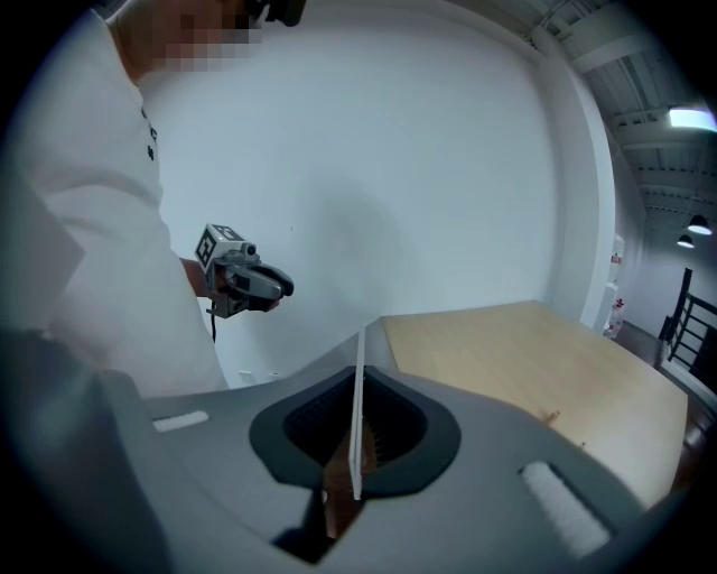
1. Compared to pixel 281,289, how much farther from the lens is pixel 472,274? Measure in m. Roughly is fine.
0.42 metres.
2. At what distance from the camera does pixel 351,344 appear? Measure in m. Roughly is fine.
0.77 metres.
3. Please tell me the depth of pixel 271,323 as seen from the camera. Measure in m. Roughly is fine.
0.73 metres.
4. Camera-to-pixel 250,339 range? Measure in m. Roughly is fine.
0.76 metres.
